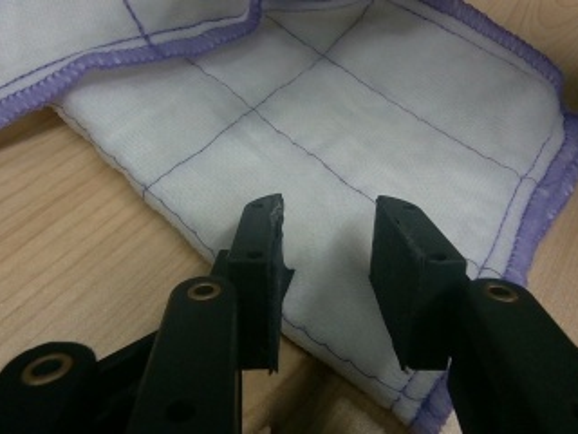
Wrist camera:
The photo places the cloth @ (380, 136) at a depth of 0.140 meters.
Seen from the camera, the point at (199, 246) lies at a depth of 0.112 meters.
The camera sees the point at (562, 78) at a depth of 0.178 meters.
Of the point at (91, 107) and the point at (307, 331), nearest the camera position is the point at (307, 331).
